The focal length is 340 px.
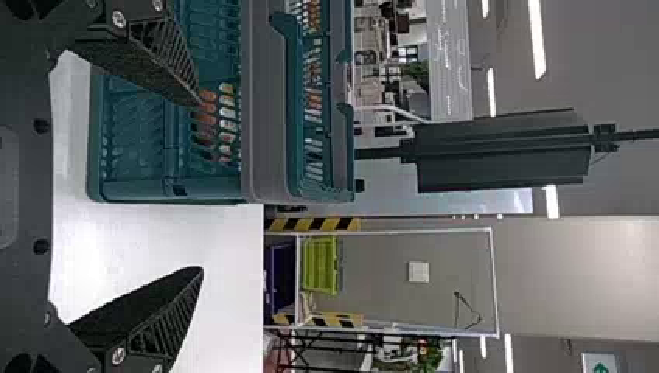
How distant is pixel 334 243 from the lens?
1.99 metres

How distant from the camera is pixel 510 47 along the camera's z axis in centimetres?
480.0

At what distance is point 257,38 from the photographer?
331mm

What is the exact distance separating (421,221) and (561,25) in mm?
3030

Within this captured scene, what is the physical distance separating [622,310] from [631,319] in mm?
61

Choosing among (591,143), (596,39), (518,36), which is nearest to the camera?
(591,143)

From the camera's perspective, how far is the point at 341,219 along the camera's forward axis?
7.662 feet

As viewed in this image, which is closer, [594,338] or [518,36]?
[594,338]

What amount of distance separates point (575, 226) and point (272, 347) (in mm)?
2224

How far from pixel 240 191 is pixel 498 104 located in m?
5.46

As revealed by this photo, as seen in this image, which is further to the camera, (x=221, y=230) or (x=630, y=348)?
(x=630, y=348)

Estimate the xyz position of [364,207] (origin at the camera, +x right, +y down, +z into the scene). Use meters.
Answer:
(0.205, 0.154, 2.321)

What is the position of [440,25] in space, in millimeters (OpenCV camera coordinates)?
(552, -830, 1746)

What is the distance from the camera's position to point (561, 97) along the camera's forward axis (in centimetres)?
350.7

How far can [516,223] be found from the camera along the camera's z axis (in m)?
2.04

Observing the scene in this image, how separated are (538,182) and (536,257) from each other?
0.74m

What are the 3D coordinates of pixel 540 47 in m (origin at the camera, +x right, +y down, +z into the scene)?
(2.450, -1.642, 3.987)

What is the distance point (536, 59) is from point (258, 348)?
461.8 centimetres

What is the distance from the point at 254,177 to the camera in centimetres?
32.1

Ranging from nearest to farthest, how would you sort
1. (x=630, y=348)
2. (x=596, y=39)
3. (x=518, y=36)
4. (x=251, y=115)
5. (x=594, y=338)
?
1. (x=251, y=115)
2. (x=594, y=338)
3. (x=630, y=348)
4. (x=596, y=39)
5. (x=518, y=36)

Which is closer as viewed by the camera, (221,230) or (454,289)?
(221,230)

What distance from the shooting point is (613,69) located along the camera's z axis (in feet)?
9.16

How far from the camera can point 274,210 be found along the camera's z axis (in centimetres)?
250.9
